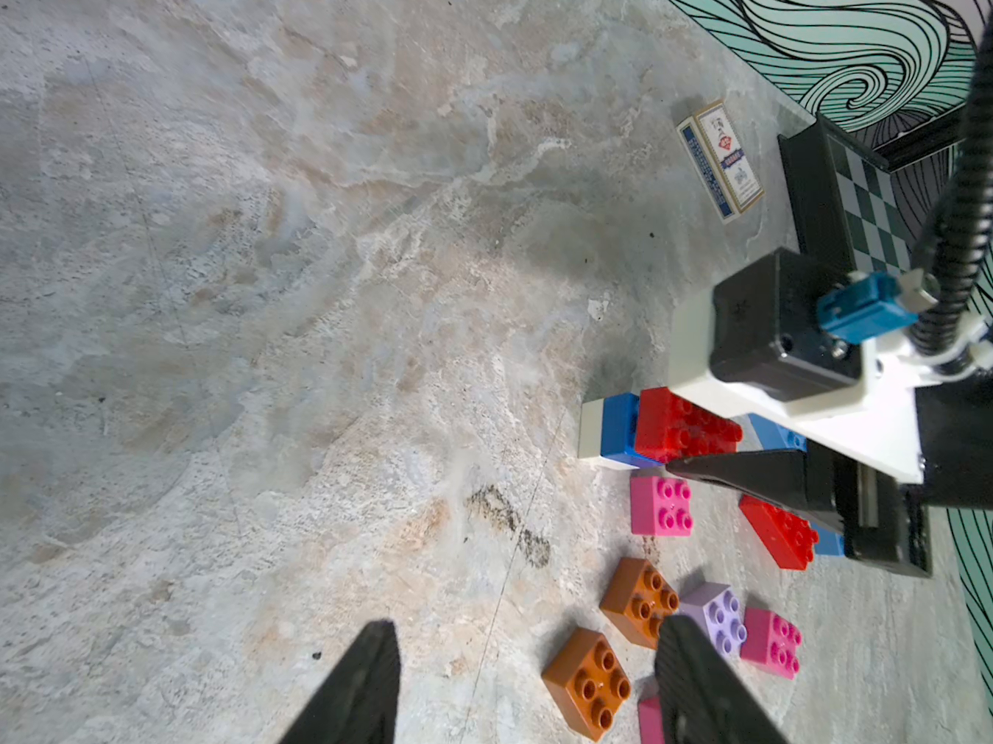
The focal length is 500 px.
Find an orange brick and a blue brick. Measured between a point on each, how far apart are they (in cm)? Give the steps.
Orange brick: pixel (587, 678), depth ≈ 23.7 cm
Blue brick: pixel (620, 406), depth ≈ 27.3 cm
Gap across the image ≈ 12.1 cm
Depth gap = 27.3 - 23.7 = 3.6 cm
Total distance = √(gap across the image² + depth gap²) = √(12.1² + 3.6²) = 12.6 cm
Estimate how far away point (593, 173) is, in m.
0.353
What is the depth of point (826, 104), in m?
0.658
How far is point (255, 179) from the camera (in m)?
0.220
